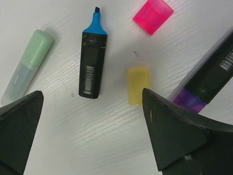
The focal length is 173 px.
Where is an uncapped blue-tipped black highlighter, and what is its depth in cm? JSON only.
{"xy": [93, 64], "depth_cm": 18.7}
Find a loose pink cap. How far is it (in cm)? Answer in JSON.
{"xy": [152, 14], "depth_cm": 16.5}
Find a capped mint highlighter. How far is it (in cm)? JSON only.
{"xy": [28, 66], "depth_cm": 20.5}
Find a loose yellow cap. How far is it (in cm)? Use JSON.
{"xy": [138, 84], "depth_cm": 17.7}
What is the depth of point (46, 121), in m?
0.230
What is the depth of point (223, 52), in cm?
15.6
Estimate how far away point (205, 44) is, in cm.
16.9
